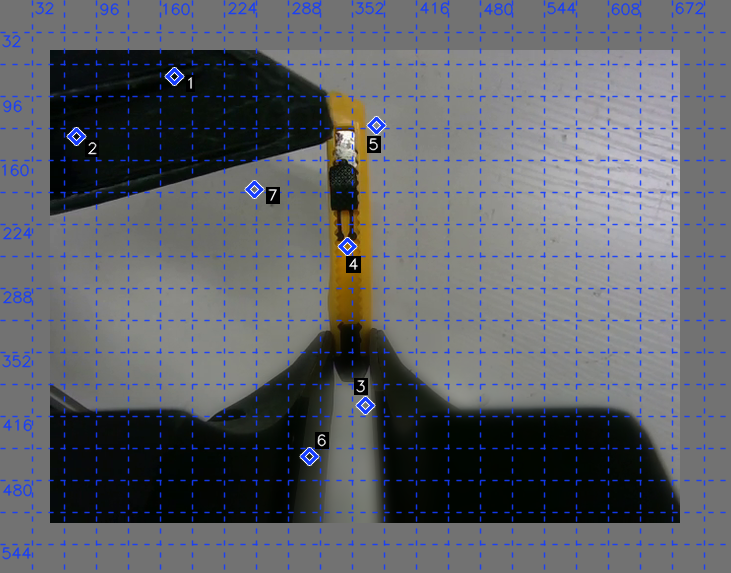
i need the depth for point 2 approximately 94 mm
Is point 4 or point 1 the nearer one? point 1
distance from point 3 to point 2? approximately 198 mm
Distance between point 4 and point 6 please approximately 79 mm
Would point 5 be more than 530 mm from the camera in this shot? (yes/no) no
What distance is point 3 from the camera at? approximately 243 mm
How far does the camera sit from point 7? approximately 255 mm
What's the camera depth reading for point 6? approximately 76 mm
